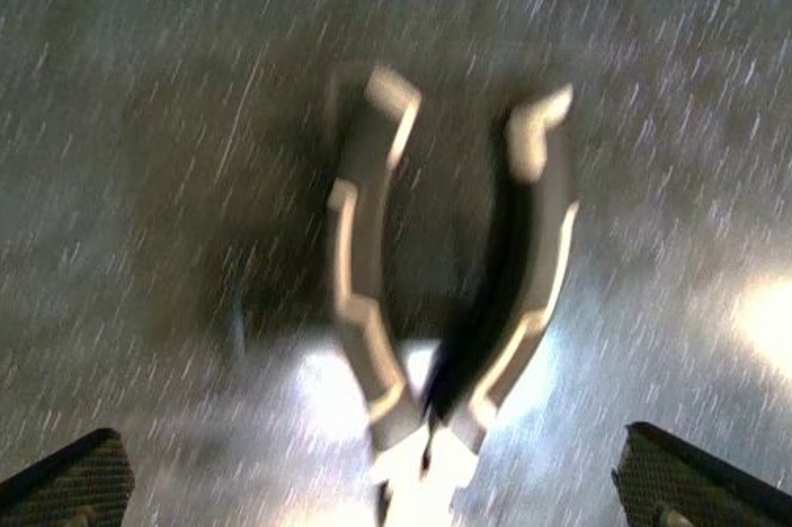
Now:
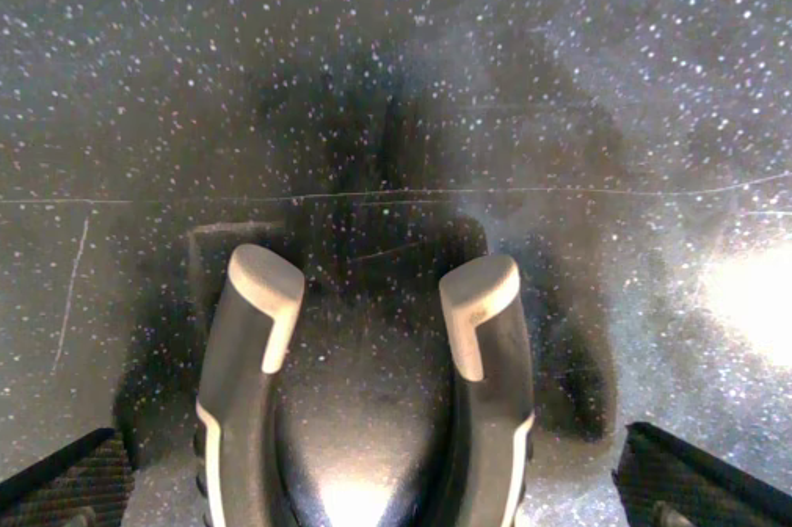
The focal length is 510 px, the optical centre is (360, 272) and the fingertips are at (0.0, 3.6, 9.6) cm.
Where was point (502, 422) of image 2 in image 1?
[558, 199]
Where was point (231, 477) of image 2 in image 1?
[359, 233]
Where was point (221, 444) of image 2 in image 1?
[357, 205]
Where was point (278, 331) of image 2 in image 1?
[404, 125]
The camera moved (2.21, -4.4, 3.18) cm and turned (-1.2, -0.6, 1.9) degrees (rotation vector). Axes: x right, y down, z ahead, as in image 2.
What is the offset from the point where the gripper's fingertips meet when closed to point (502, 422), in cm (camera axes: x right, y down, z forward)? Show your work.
Match in image 1: (558, 199)
Lens distortion: small
With the camera's turn undone = (558, 199) rotated by (1.2, 0.6, -1.9) degrees = (562, 181)
Disparity in y = 181 - 422 = -241 px
Pixels from centre = 181 - 272 = -91 px
Depth = (focal length * move down - pixels from centre * move ahead) / disparity = (510 * (-4.4) - (-91) * 3.18) / (-241) = (-2244 - (-289.38)) / (-241) = -1954.62 / (-241) = 8.1 cm
Right of the camera = (x - centre x) * depth / focal length = (502 - 360) * 8.1 / 510 = 2.3 cm
Down from the camera = (y - centre y) * depth / focal length = (422 - 272) * 8.1 / 510 = 2.4 cm
Offset = (right, down, depth) - fingertips = (2.3, 2.4, 8.1) - (0.0, 3.6, 9.6) = (2.3, -1.2, -1.5) cm
Between the fingers? maybe
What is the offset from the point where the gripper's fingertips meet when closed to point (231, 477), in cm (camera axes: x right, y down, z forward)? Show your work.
Match in image 1: (359, 233)
Lens distortion: small
With the camera's turn undone = (359, 233) rotated by (1.2, 0.6, -1.9) degrees = (363, 222)
Disparity in y = 222 - 477 = -255 px
Pixels from centre = 222 - 272 = -50 px
Depth = (focal length * move down - pixels from centre * move ahead) / disparity = (510 * (-4.4) - (-50) * 3.18) / (-255) = (-2244 - (-159)) / (-255) = -2085 / (-255) = 8.2 cm
Right of the camera = (x - centre x) * depth / focal length = (231 - 360) * 8.2 / 510 = -2.1 cm
Down from the camera = (y - centre y) * depth / focal length = (477 - 272) * 8.2 / 510 = 3.3 cm
Offset = (right, down, depth) - fingertips = (-2.1, 3.3, 8.2) - (0.0, 3.6, 9.6) = (-2.1, -0.3, -1.4) cm
Between the fingers? maybe
